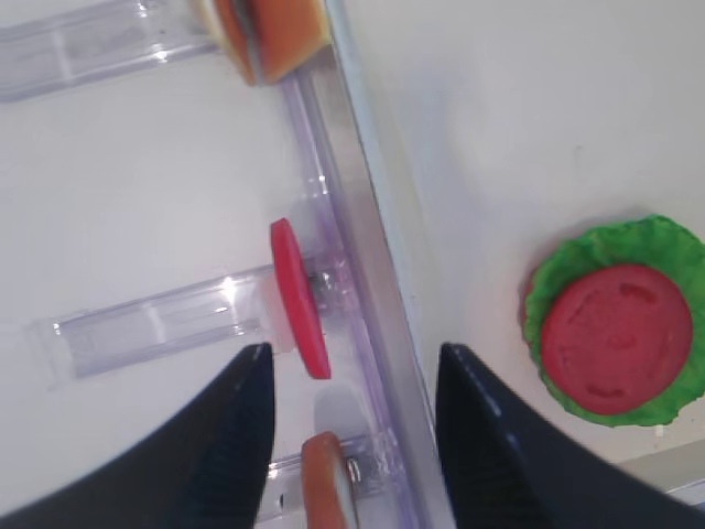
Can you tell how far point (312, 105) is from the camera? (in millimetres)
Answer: 290 millimetres.
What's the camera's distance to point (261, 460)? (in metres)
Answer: About 0.104 metres.
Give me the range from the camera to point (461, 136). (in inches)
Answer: Approximately 11.7 inches.
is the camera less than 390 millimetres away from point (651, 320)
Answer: yep
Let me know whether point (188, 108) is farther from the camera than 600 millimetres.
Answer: nope
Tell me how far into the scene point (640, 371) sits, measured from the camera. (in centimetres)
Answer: Roughly 29.2 centimetres.
